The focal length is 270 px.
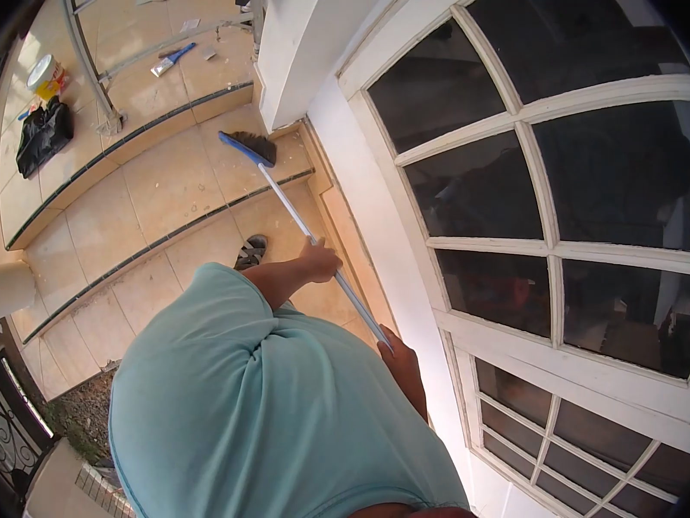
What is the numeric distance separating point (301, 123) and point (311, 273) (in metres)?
0.76

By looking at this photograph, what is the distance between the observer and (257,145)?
3.213ft

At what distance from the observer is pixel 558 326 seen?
0.36 metres

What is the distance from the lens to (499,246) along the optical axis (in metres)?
0.44

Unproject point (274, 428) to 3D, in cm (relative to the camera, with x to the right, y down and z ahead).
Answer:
(-4.1, 9.8, 12.8)

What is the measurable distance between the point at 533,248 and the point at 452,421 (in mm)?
1000

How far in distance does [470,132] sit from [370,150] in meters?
0.31

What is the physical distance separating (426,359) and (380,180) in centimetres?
71.0

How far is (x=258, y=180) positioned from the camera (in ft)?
3.36

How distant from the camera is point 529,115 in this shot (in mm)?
260

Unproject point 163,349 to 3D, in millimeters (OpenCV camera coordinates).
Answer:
(-110, 53, 126)

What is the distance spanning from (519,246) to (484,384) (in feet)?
7.18

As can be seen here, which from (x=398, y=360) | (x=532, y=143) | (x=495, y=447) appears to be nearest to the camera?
(x=532, y=143)

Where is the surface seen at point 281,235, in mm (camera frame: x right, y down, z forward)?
(-312, -114, 1276)

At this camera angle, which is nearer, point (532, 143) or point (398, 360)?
point (532, 143)

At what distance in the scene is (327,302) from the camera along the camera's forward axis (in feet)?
4.70

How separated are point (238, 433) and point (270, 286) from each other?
0.31 metres

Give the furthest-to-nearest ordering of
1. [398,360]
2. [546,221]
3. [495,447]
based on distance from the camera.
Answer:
[495,447] → [398,360] → [546,221]

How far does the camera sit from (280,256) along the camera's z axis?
1.26m

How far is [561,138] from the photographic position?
33.3cm

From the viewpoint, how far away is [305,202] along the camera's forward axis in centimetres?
128.8

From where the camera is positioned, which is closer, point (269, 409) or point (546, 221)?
point (269, 409)
